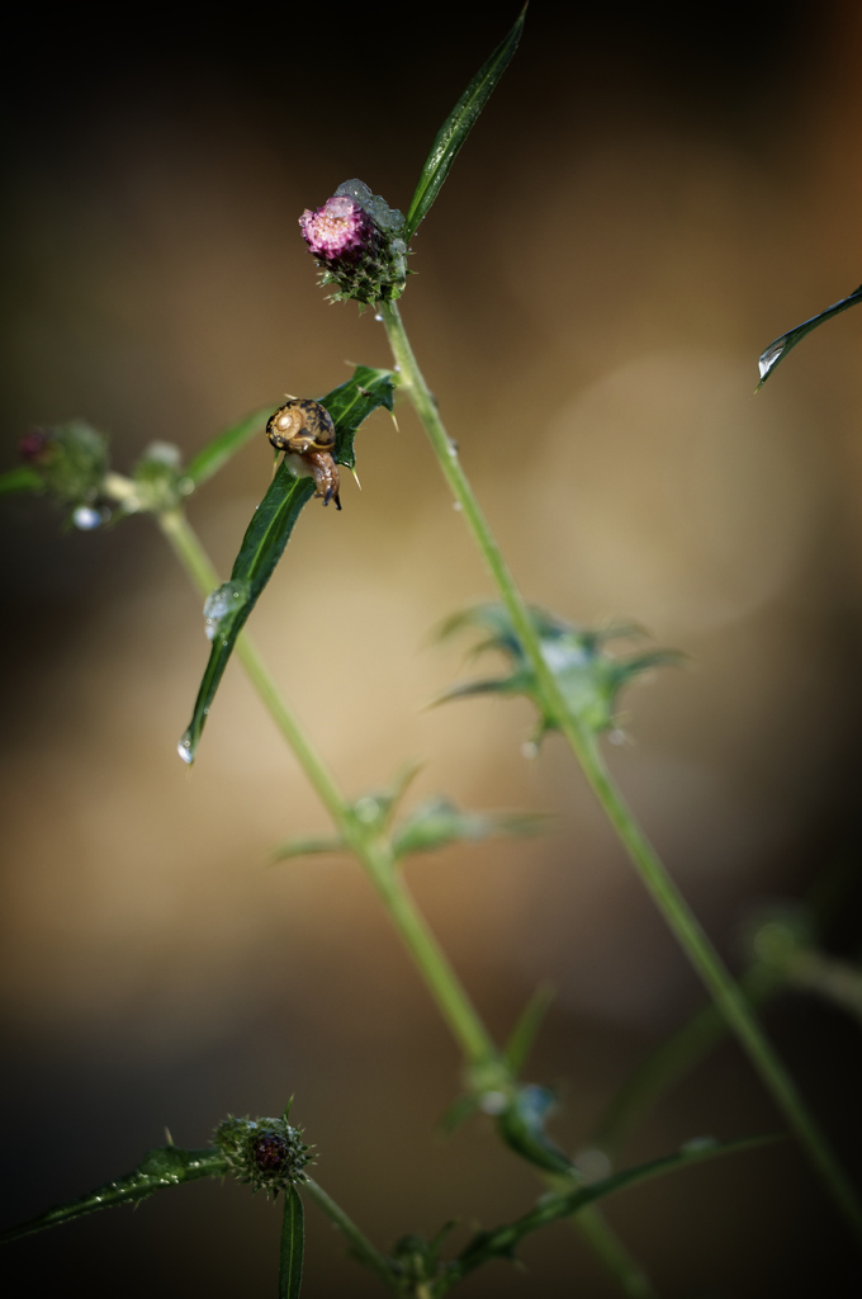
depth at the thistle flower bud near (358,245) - 134 mm
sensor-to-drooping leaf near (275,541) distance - 122 mm
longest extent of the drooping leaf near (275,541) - 49 mm
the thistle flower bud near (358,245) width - 15 mm
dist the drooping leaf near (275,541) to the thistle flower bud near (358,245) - 40 mm
